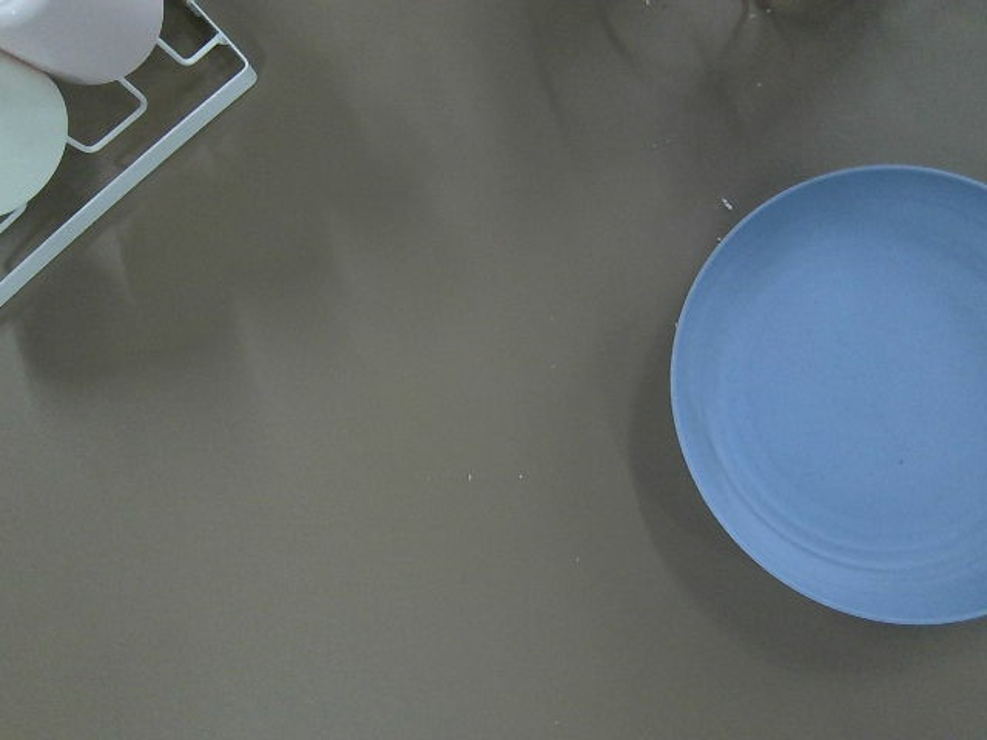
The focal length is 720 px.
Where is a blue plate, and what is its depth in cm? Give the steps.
Location: (848, 401)
Endpoints: (828, 174), (828, 606)
Size in pixels = 606 - 174 = 432 px
Actual size ≈ 21.5 cm
Distance = focal length × actual size / size in pixels = 720 × 21.5 / 432 = 35.8 cm
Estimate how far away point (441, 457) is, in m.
0.382
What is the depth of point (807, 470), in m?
0.370
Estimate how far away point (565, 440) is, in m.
0.381
